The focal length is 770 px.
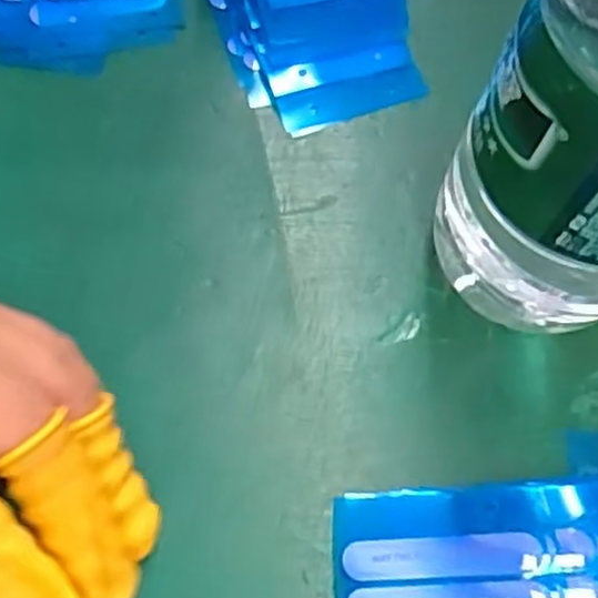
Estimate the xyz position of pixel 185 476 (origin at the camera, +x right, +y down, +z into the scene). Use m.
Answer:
(-0.033, 0.050, 0.229)

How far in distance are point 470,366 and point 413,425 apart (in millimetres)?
27

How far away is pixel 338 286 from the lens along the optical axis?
25.4 cm

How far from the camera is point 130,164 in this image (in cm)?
26.5

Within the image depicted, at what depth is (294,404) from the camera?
23.9 cm

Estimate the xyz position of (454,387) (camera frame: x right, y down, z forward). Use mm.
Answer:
(48, 26, 244)

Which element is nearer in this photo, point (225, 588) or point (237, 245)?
point (225, 588)

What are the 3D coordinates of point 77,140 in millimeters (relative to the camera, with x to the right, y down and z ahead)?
(-79, -57, 268)

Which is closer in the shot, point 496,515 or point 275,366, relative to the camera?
point 496,515

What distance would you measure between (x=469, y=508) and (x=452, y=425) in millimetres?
26

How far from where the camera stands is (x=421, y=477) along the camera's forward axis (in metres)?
0.233

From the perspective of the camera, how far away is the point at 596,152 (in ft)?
0.505

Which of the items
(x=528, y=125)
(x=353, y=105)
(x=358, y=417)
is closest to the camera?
(x=528, y=125)

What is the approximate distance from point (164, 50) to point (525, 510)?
0.659 ft

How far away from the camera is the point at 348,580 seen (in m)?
0.215

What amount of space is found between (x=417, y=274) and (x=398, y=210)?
24mm

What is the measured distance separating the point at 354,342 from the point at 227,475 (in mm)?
56

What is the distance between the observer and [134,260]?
9.99 inches

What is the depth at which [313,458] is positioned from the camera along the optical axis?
23.3cm

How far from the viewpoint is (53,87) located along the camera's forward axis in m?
0.277

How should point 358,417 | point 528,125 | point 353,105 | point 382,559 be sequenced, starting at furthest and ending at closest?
1. point 353,105
2. point 358,417
3. point 382,559
4. point 528,125

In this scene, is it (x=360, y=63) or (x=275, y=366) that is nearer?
(x=275, y=366)

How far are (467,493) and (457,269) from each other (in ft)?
0.228
